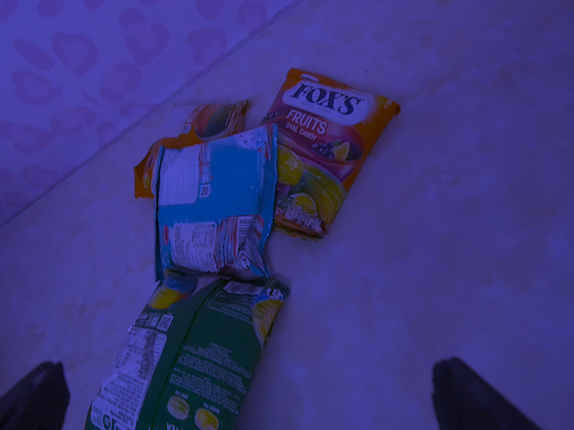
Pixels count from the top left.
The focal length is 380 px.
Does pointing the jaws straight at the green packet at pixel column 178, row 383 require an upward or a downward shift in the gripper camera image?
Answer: Down
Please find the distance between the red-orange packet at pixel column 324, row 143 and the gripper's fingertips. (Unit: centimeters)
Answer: 27.2 cm
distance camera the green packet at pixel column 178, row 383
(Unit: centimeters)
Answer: 27.8 cm
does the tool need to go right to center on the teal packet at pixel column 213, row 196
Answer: No
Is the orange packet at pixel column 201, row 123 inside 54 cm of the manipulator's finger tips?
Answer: Yes
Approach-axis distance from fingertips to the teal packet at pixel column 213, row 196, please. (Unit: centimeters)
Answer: 25.7 cm
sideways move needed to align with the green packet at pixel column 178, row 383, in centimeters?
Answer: 4.9 cm to the left
